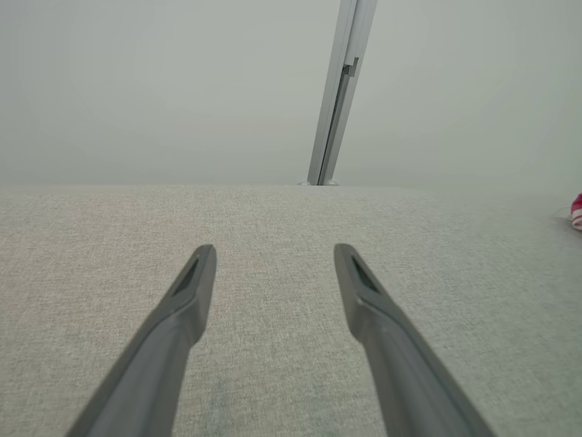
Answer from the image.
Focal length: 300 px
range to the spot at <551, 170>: 81 cm
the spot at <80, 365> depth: 15 cm
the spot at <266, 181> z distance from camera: 65 cm
